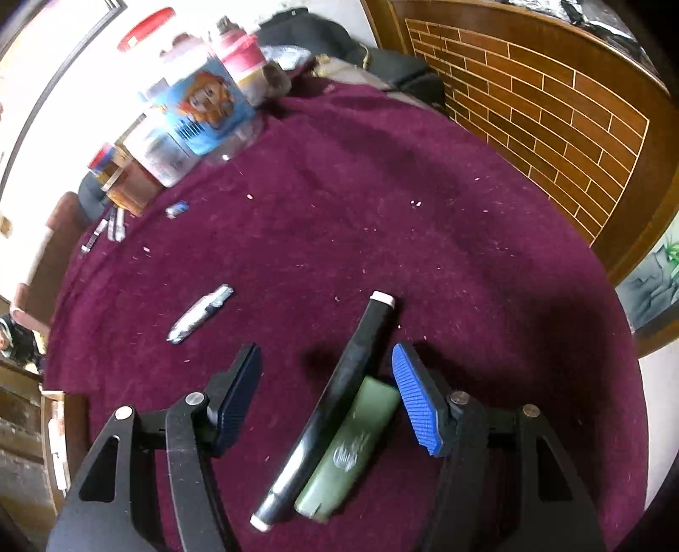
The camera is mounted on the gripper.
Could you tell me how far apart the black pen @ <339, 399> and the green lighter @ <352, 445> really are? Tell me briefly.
About 2.3 cm apart.
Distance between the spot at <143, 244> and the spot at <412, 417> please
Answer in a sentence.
It comes to 35.0 cm.
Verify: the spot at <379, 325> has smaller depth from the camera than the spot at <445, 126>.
yes
